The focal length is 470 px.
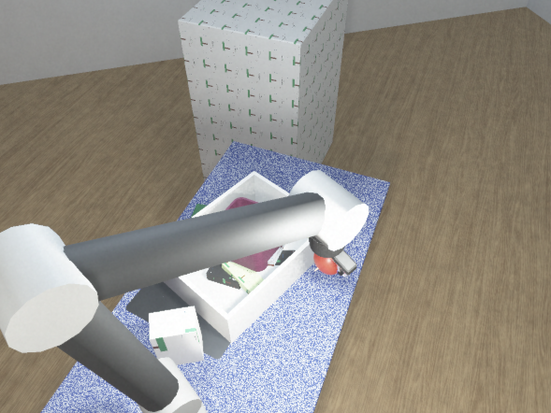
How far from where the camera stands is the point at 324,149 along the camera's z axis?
2765mm

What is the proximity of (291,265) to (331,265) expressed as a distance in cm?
21.9

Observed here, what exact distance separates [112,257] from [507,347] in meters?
1.988

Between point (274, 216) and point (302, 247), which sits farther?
point (302, 247)

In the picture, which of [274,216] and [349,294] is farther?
[349,294]

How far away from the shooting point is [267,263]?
1.218 m

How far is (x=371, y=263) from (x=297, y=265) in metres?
1.172

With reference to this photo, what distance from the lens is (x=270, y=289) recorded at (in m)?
1.199

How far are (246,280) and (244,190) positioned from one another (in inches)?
11.71

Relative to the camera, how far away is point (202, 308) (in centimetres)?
118.7

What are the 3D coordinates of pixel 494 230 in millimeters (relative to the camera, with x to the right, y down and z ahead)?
(1148, 126, 2476)

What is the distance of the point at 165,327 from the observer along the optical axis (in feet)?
3.442

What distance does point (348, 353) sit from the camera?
202.9 centimetres

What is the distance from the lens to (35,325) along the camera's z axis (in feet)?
1.616

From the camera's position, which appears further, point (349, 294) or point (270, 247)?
point (349, 294)

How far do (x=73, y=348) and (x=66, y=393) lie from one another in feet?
2.026

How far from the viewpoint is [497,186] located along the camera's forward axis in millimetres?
2690

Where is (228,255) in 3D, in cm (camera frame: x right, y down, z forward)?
(-6.5, 6.9, 65.8)

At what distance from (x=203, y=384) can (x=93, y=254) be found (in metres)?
0.680

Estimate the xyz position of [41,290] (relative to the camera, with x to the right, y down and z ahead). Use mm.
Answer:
(-235, 84, 474)

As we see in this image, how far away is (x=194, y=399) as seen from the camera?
0.879 meters
